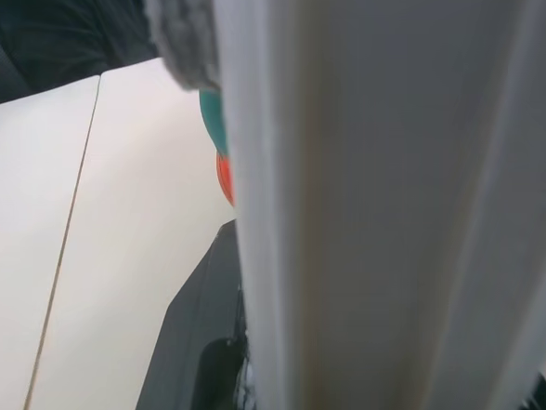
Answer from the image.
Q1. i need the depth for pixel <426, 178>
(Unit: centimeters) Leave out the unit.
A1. 5.2

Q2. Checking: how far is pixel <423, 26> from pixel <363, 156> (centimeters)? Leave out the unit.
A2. 1.8

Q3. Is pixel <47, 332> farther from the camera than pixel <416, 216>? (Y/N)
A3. Y

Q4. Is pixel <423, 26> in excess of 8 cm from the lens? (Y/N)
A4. N

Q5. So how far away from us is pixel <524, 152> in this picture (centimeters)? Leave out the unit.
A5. 5.0

